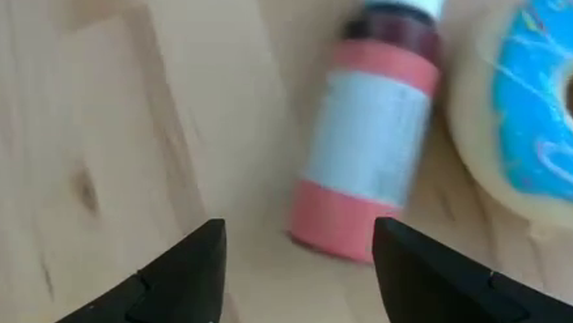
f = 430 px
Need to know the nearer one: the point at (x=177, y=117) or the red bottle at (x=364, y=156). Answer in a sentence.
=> Weighing the point at (x=177, y=117) against the red bottle at (x=364, y=156) for camera distance, the nearer is the red bottle at (x=364, y=156).
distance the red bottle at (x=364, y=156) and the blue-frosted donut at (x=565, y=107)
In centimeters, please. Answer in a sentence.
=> The straight-line distance between the red bottle at (x=364, y=156) and the blue-frosted donut at (x=565, y=107) is 6.3 centimetres.
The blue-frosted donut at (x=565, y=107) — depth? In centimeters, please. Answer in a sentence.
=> The distance between the camera and the blue-frosted donut at (x=565, y=107) comes out to 13.2 centimetres.
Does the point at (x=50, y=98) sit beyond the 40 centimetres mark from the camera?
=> no
